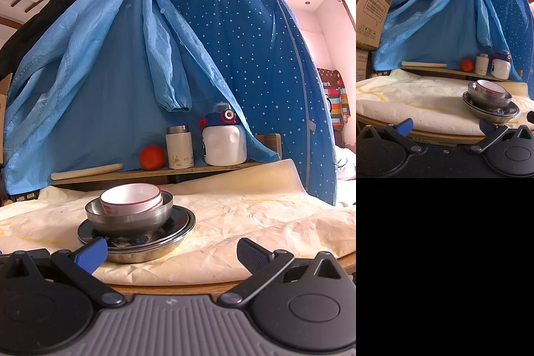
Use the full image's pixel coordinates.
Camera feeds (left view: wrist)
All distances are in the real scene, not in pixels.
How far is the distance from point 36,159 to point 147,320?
24.94 inches

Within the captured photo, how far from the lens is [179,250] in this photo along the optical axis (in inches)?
8.91

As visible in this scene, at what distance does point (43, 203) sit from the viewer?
0.513 metres

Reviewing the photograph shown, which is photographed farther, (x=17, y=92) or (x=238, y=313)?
(x=17, y=92)

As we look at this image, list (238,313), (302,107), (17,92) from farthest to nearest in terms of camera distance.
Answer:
(302,107), (17,92), (238,313)

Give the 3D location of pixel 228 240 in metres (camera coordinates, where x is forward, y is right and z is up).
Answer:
(0.241, 0.064, -0.077)

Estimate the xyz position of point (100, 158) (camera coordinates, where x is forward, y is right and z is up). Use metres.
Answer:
(0.597, -0.241, 0.061)

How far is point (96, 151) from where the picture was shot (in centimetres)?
59.1

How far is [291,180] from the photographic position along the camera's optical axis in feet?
1.388

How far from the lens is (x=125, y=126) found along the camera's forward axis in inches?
22.53

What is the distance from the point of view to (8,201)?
397mm

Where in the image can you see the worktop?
(266, 219)

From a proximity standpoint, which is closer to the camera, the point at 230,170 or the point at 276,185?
the point at 276,185

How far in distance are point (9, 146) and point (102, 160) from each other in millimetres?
294

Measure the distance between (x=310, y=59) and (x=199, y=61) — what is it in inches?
14.08

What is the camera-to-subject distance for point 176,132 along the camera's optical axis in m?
0.499

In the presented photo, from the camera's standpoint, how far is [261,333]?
38 millimetres

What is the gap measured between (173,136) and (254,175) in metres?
0.221
